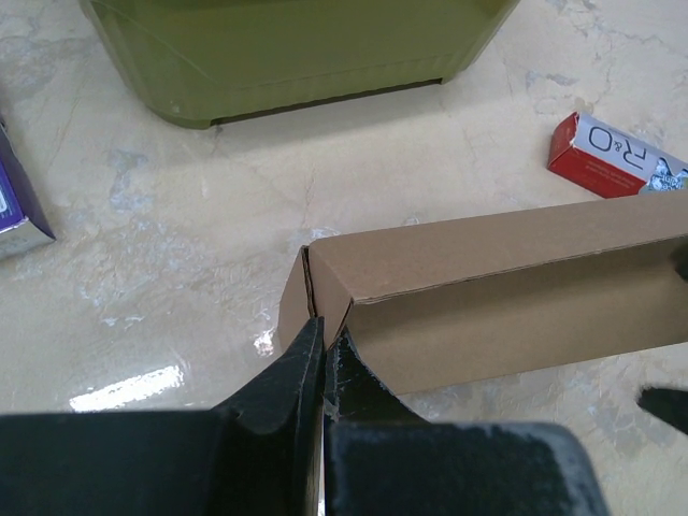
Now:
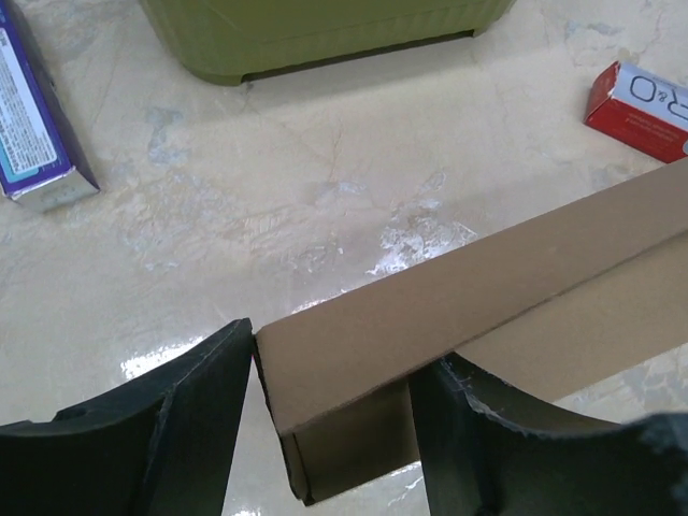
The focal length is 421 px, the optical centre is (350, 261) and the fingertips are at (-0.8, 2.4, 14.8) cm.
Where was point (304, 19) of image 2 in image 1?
[277, 67]
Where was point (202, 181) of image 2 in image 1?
[169, 228]
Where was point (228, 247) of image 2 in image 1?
[196, 299]
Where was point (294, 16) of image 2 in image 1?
[266, 64]
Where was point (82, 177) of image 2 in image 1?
[35, 228]
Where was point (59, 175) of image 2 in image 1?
[9, 227]
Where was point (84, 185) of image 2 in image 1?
[37, 235]
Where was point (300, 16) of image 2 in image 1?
[273, 64]
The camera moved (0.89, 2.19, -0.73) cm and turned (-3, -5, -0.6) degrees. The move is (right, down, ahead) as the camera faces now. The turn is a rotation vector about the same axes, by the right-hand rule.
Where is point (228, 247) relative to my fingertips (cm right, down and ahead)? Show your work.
Match in image 1: (196, 299)
Lens distortion: small
With the camera's turn undone = (196, 299) rotated by (3, 5, 0.6) degrees = (237, 275)
Parallax in y = 275 − 247 = 28 px
Pixels from centre = 275 − 261 = 14 px
Depth = (focal length × move down − pixels from centre × move ahead) ÷ parallax = (421 × 2.19 − 14 × (-0.73)) ÷ 28 = (921.99 − (-10.22)) ÷ 28 = 932.21 ÷ 28 = 33.3 cm
Right of the camera = (x − centre x) × depth ÷ focal length = (228 − 350) × 33.3 ÷ 421 = -9.6 cm
Down from the camera = (y − centre y) × depth ÷ focal length = (247 − 261) × 33.3 ÷ 421 = -1.1 cm
From the fingertips = (right, down, depth) − fingertips = (-9.6, -1.1, 33.3) − (-0.8, 2.4, 14.8) = (-8.8, -3.5, 18.5) cm
Between the fingers? no
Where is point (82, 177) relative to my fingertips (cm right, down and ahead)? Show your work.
Match in image 1: (35, 228)
Lens distortion: small
With the camera's turn undone = (35, 228) rotated by (3, 5, 0.6) degrees = (88, 205)
Parallax in y = 205 − 177 = 28 px
Pixels from centre = 205 − 261 = -56 px
Depth = (focal length × move down − pixels from centre × move ahead) ÷ parallax = (421 × 2.19 − (-56) × (-0.73)) ÷ 28 = (921.99 − 40.88) ÷ 28 = 881.11 ÷ 28 = 31.5 cm
Right of the camera ≈ -20.4 cm
Down from the camera ≈ -6.3 cm
From the fingertips = (right, down, depth) − fingertips = (-20.4, -6.3, 31.5) − (-0.8, 2.4, 14.8) = (-19.6, -8.7, 16.7) cm
Between the fingers? no
